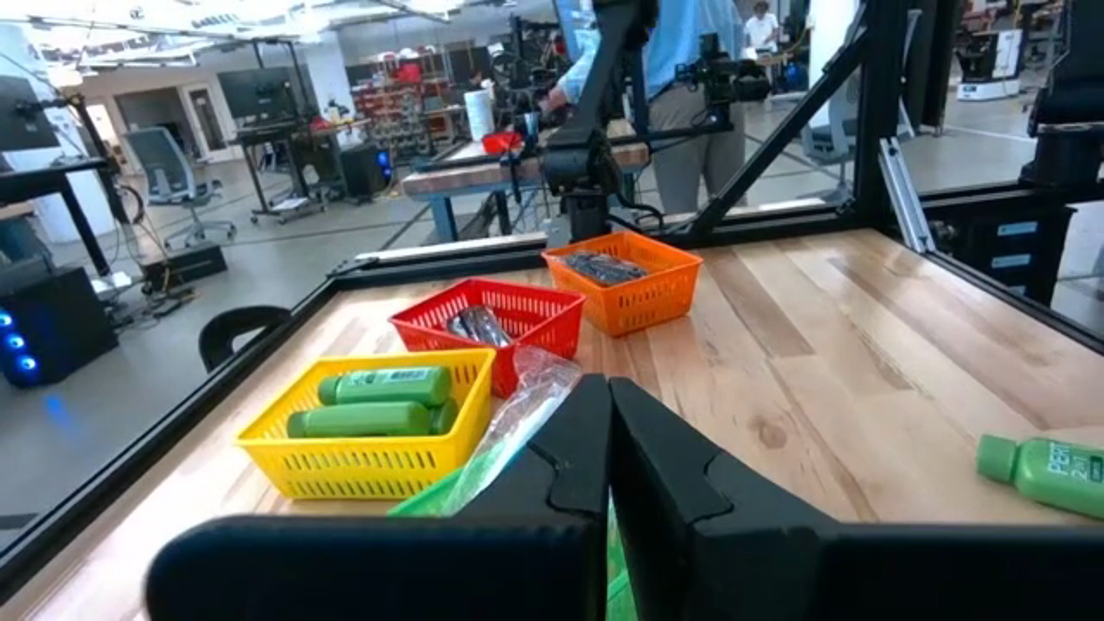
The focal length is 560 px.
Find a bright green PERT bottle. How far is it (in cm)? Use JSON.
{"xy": [1053, 468], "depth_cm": 27.7}
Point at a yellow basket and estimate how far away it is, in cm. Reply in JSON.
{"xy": [376, 468], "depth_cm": 34.9}
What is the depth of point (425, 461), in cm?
34.1
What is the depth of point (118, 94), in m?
3.94
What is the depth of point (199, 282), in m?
3.56
